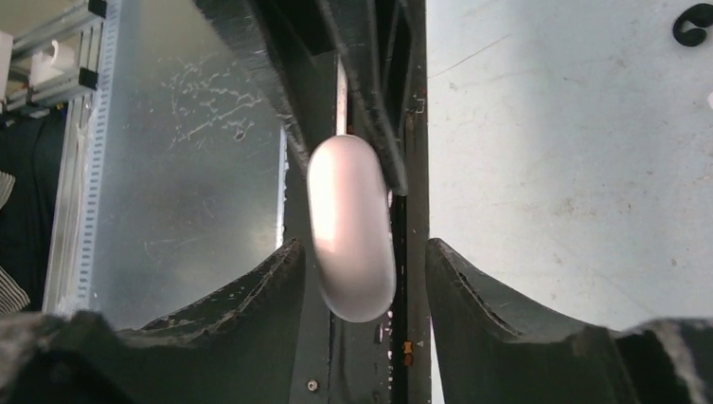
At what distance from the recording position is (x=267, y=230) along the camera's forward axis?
426mm

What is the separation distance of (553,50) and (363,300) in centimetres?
27.6

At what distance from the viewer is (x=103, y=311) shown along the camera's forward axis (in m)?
0.549

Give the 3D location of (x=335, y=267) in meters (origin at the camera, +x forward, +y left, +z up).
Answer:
(0.134, 0.007, -0.021)

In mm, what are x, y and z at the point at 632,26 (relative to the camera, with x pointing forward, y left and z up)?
(286, -200, 127)

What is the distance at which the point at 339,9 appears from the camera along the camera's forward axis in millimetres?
130

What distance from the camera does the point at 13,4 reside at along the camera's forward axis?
1392 millimetres

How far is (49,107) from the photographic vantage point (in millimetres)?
737

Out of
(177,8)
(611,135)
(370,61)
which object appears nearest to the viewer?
(370,61)

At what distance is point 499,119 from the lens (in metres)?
0.326

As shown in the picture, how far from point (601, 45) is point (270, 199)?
0.324m

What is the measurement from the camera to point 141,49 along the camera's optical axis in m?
0.592

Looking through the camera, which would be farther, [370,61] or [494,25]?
[494,25]

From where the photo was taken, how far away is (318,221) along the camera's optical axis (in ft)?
0.455

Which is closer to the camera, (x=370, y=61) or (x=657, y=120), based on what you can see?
(x=370, y=61)

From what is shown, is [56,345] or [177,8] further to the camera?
[177,8]

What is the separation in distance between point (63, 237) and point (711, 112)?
30.85 inches

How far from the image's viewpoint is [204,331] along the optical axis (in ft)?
0.233

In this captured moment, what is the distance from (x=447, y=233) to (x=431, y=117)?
0.338 ft

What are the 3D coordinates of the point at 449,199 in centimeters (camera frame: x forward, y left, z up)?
(33.9, -7.7, 0.2)

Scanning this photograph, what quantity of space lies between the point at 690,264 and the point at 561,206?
0.277ft

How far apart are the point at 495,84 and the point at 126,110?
20.33 inches

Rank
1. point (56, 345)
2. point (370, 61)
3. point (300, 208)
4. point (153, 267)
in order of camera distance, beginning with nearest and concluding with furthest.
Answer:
1. point (56, 345)
2. point (370, 61)
3. point (300, 208)
4. point (153, 267)
